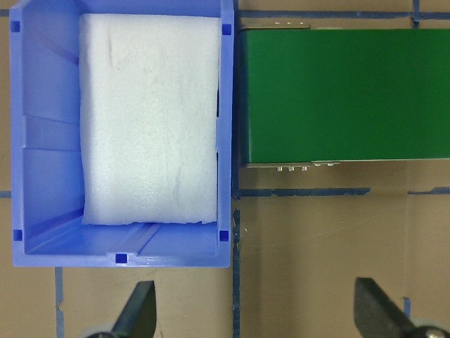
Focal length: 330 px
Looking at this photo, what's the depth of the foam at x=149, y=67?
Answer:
The depth is 15.8 inches.
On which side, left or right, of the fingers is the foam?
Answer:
For the foam, it's left.
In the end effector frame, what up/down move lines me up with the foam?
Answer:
That's 6.1 inches up, gripper frame.
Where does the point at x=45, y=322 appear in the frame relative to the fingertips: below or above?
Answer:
The point at x=45, y=322 appears below the fingertips in the frame.
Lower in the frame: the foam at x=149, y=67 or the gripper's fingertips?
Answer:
In the frame, the gripper's fingertips appear lower than the foam at x=149, y=67.
